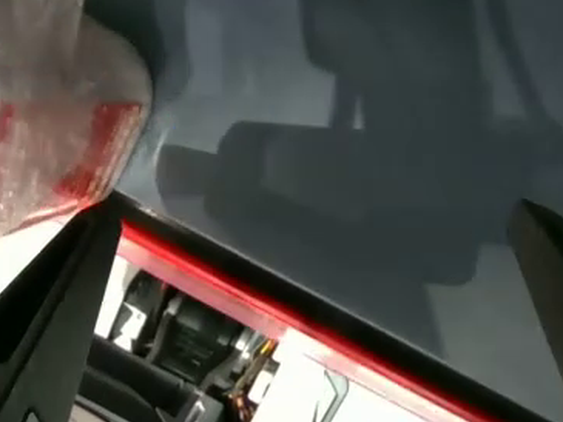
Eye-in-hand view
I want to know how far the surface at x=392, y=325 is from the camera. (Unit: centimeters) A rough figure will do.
16 centimetres

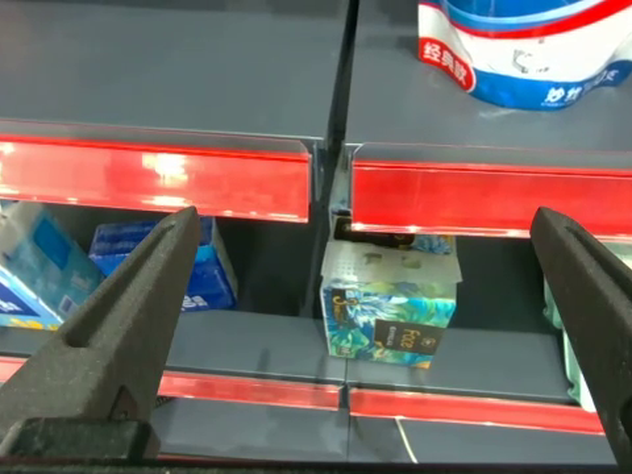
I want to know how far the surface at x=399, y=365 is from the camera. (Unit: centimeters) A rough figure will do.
55 centimetres

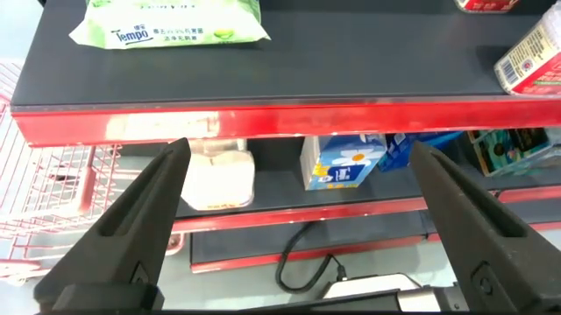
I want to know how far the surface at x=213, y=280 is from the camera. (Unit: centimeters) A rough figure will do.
108 centimetres

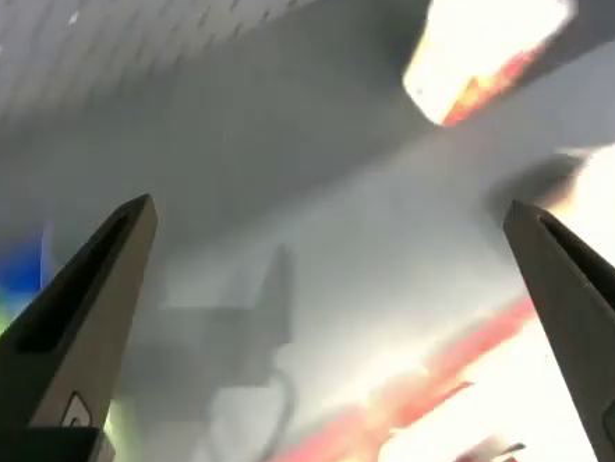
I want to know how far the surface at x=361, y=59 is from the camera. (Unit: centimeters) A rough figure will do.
38 centimetres

